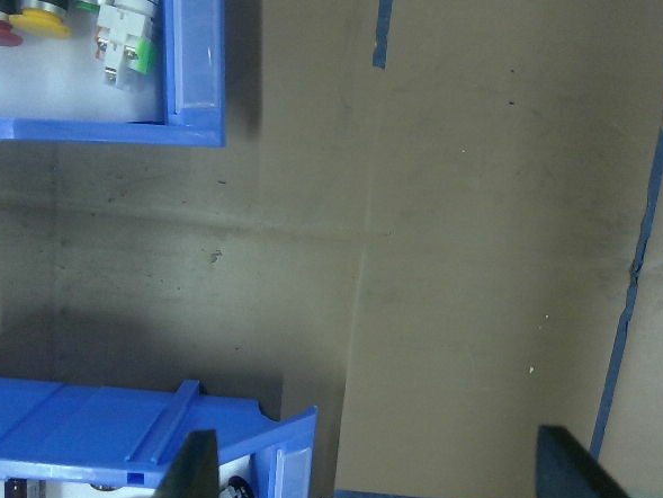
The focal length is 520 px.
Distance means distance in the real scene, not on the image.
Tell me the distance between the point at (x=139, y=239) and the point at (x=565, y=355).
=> Approximately 381 mm
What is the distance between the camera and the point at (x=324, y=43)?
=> Approximately 408 mm
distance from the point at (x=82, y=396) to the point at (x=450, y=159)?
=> Approximately 362 mm
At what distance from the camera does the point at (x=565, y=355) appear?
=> Approximately 456 mm
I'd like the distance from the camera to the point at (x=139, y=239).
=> Approximately 436 mm
